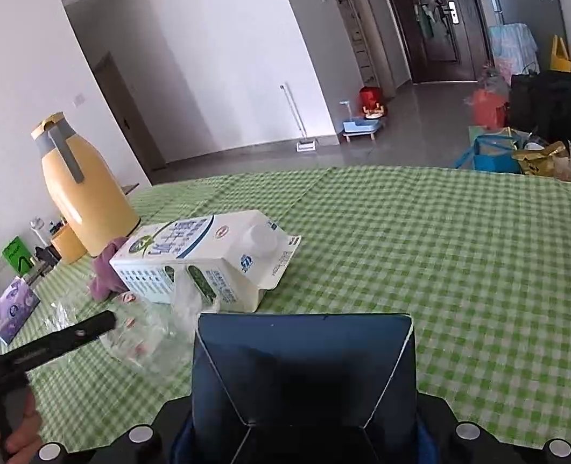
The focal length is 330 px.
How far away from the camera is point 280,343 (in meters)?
0.087

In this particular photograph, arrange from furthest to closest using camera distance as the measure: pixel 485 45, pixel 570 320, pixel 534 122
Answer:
1. pixel 485 45
2. pixel 534 122
3. pixel 570 320

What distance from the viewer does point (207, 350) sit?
88mm

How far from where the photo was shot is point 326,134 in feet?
9.418

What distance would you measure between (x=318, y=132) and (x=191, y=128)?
67.07 inches

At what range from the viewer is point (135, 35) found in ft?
10.446

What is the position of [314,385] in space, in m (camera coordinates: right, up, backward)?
(0.008, -0.041, -0.082)

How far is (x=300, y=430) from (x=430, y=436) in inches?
1.42

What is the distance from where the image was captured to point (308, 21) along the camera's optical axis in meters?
2.397

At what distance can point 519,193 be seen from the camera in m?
0.309

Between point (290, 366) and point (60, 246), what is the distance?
0.800 m

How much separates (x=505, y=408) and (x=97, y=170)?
712 millimetres

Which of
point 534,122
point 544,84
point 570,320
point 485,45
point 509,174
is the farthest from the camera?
point 485,45

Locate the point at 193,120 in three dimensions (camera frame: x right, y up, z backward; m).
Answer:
(-1.082, 1.334, -3.667)

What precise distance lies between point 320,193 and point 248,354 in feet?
1.242

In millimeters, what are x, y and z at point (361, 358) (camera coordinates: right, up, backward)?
(21, -34, -84)

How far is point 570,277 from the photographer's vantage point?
0.653 ft

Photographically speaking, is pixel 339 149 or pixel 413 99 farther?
pixel 413 99

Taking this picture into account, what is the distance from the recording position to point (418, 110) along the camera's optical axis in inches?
116.58

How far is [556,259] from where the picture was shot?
219mm

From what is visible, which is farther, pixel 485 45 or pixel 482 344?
pixel 485 45

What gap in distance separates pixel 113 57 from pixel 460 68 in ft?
14.914

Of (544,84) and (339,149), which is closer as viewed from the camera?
(544,84)
